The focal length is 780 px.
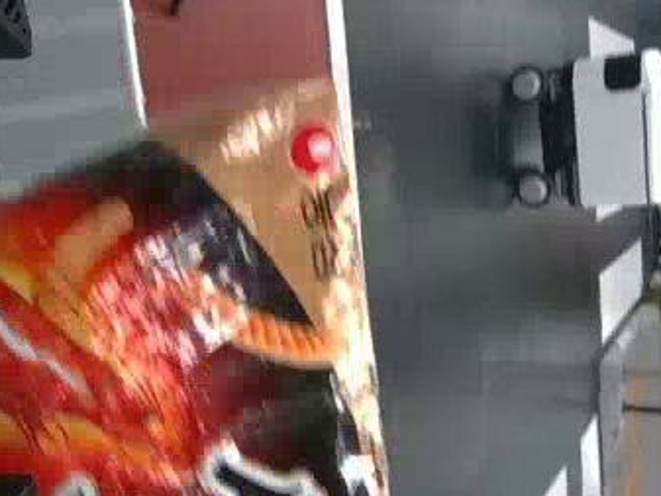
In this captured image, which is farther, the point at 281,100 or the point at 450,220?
the point at 450,220

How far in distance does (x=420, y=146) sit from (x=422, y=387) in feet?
3.038

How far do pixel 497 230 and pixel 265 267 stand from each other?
3495 mm

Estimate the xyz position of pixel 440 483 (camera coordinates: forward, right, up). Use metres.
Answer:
(3.062, 0.439, -0.943)

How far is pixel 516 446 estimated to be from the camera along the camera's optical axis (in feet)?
12.343

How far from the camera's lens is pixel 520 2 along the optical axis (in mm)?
3944

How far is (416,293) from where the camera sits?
9.573ft

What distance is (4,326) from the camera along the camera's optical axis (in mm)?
194

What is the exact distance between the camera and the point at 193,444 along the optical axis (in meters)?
0.208

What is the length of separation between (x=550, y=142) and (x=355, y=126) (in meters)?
1.543

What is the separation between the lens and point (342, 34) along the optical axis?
2.522 m

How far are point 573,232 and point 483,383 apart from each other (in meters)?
1.626

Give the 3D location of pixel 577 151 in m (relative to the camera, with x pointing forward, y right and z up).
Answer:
(3.625, 1.164, 0.453)

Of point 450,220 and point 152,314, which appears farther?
point 450,220

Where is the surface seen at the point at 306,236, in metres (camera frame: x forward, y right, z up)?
(0.205, -0.006, 0.003)

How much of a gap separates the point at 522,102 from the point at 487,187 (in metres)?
0.553

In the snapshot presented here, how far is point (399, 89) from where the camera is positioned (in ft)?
9.300

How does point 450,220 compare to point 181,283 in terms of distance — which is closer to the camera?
point 181,283

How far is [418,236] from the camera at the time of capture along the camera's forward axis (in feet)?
9.647

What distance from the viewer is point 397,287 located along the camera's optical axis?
110.21 inches

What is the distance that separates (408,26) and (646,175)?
4.446ft
